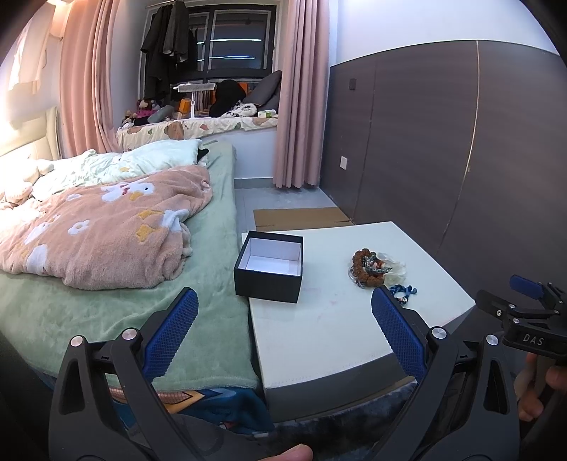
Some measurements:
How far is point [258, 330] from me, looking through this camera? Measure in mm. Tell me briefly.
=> The range from the camera to point [258, 330] is 296 millimetres.
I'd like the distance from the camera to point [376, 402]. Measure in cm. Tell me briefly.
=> The camera sees point [376, 402] at a depth of 49.2 centimetres.
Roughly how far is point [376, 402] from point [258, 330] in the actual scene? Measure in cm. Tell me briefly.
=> Straight-line distance, point [376, 402] to point [258, 330]: 57.6 centimetres.
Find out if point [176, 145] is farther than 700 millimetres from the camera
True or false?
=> True.
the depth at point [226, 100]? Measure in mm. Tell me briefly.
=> The z-distance from the camera to point [226, 100] is 1846 millimetres.
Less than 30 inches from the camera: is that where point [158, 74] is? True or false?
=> False.
